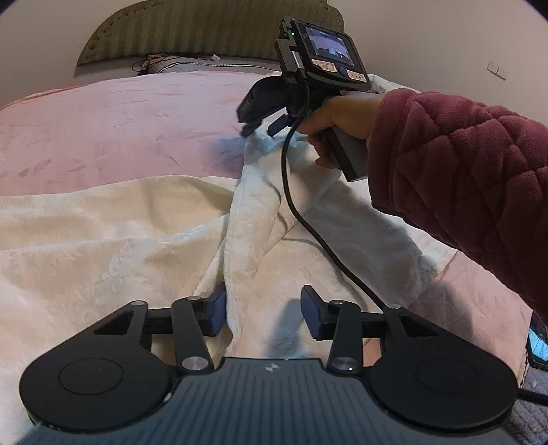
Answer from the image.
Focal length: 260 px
1. what is distance of the surface at (282, 290) to the camera
(Unit: m) Number only.
0.178
2. what is distance of the surface at (177, 58) to the camera
(Unit: m) Number only.
0.932
3. How far apart are the surface at (438, 278) and the surface at (461, 280) in real space, point to point? (Unit: m) Number only.
0.043
4. Check whether the distance from the camera to the surface at (203, 241) is below 0.4 m. (Y/N)
Y.
5. From where this photo was taken, how far away is the surface at (449, 276)? (Unit: m) Number only.
0.234
